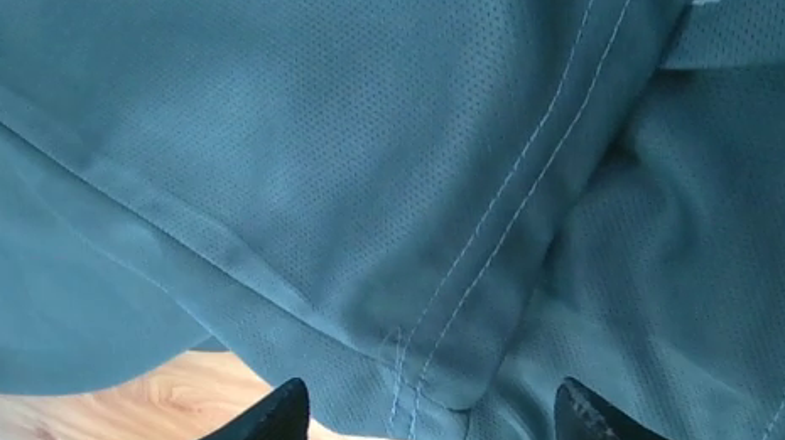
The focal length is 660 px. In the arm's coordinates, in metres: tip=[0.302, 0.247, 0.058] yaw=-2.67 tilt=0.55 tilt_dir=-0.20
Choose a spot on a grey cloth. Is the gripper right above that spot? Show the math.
Grey cloth: at (380, 152)
Spot straight below the gripper: (463, 361)
Error right in the image ≈ -0.020 m
Error up in the image ≈ 0.051 m
Image right, in the arm's axes = (cos(yaw), sin(yaw)) = (cos(-2.67), sin(-2.67)) = (-0.891, -0.454)
Image up, in the arm's axes = (-sin(yaw), cos(yaw)) = (0.454, -0.891)
Move = error right × image right + error up × image up = -0.020 × (-0.891, -0.454) + 0.051 × (0.454, -0.891) = (0.041, -0.036) m
Goal = tip + move = (0.302, 0.247) + (0.041, -0.036) = (0.343, 0.211) m
Distance to move = √(0.041² + (-0.036)²) = 0.055 m
Lined up (within 0.02 m)? 0.055 ≥ 0.02, so no
